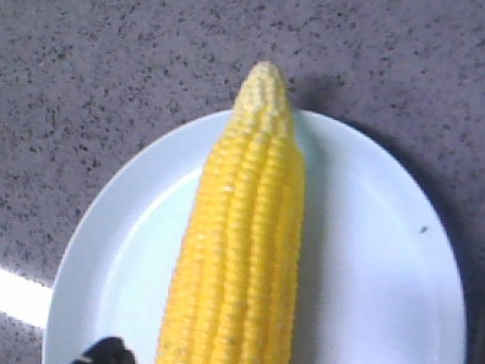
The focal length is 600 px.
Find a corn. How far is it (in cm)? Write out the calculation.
Pixel: (234, 337)
Edges: (171, 286), (295, 306)
Size in pixels = sqrt((295 - 171)^2 + (306 - 286)^2) = 126 px
Actual size: about 4.6 cm
Distance = focal length * actual size / size in pixels = 600 * 4.6 / 126 = 21.9 cm
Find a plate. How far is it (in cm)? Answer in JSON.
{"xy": [386, 300], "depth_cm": 22.5}
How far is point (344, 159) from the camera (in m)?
0.237
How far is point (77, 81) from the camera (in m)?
0.326
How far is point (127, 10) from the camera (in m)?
0.322
